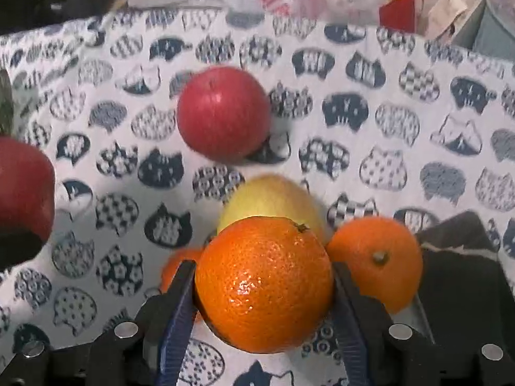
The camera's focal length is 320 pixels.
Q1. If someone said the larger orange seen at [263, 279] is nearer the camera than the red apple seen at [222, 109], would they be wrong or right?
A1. right

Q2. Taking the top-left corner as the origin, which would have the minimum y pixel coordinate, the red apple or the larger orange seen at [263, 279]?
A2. the red apple

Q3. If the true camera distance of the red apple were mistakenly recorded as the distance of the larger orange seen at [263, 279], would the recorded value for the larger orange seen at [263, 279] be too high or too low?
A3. too high

